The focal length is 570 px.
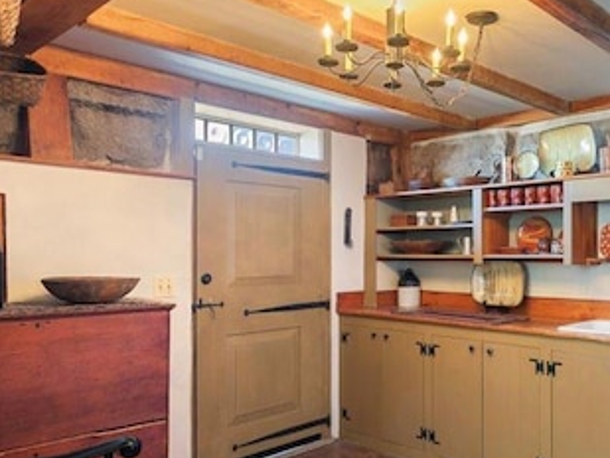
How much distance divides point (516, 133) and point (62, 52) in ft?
9.29

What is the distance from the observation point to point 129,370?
8.56 ft

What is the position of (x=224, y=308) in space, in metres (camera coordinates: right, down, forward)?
(-0.48, 0.50, 3.66)

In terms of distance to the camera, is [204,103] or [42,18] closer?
[42,18]

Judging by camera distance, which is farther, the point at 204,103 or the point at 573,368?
the point at 204,103

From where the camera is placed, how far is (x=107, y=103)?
324 cm

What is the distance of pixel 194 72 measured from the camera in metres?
3.35

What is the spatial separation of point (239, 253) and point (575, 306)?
2.20 m

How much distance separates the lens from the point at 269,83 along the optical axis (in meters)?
3.48

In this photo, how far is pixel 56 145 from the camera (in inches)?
121

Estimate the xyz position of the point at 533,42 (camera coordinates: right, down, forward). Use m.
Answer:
(1.10, -0.89, 2.62)

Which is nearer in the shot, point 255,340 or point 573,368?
point 573,368

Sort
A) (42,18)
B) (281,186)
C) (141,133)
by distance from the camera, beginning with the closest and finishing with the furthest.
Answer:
(42,18) → (141,133) → (281,186)

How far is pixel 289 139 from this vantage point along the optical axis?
422 cm

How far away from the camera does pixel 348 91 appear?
11.0 feet

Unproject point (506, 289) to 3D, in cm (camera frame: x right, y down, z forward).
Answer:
(139, 41, 375)

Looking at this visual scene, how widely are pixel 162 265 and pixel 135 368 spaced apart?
2.88ft

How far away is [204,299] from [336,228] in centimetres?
117

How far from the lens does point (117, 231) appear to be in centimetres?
323

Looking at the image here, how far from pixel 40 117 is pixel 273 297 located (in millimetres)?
1695

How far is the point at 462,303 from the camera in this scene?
4114mm

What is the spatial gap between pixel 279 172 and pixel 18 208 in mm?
1574

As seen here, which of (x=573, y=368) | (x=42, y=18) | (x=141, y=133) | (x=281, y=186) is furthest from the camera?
(x=281, y=186)
